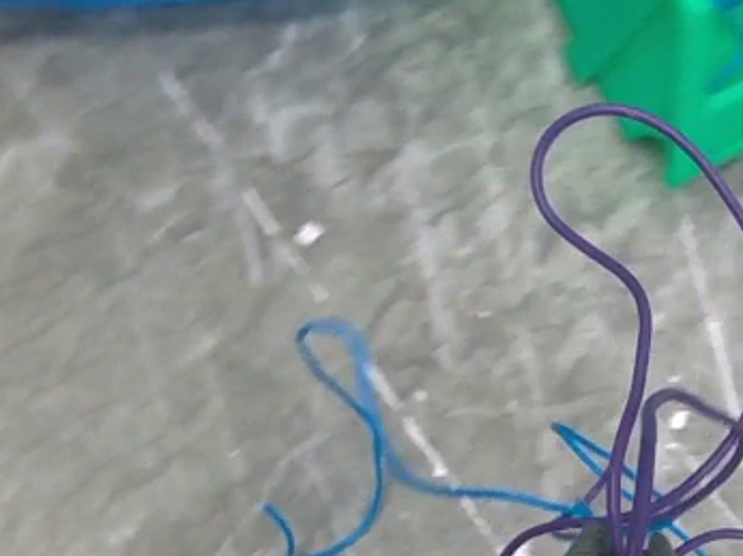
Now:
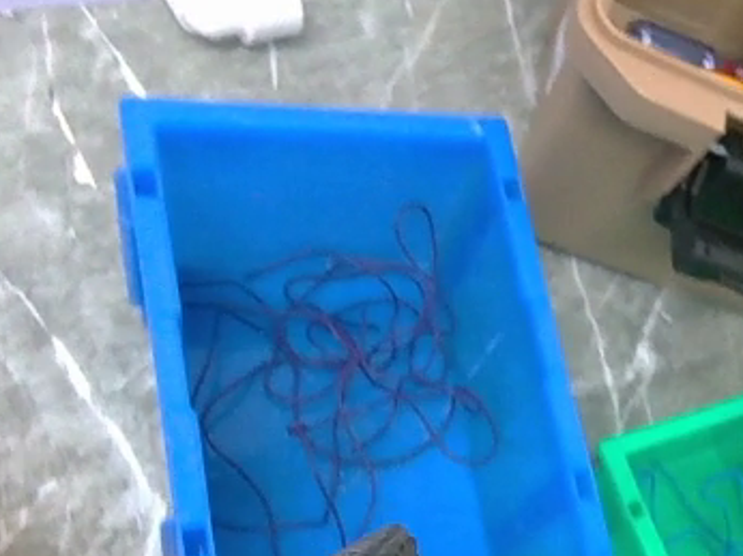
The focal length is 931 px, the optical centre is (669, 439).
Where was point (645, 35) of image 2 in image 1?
out of view
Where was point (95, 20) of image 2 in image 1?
out of view
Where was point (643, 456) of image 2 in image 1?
out of view
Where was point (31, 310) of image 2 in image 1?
out of view
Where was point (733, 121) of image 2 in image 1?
out of view
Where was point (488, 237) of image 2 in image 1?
out of view
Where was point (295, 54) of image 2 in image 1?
out of view
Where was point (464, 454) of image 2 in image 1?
out of view
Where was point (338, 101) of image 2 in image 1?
out of view
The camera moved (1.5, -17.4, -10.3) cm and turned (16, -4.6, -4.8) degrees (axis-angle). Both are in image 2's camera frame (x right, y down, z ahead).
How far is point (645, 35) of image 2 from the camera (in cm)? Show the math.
Same point in image 1: out of view, so can't triangulate
Depth by eye ≈ 59.5 cm
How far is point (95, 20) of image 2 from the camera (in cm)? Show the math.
Same point in image 1: out of view, so can't triangulate
Depth by eye ≈ 45.9 cm
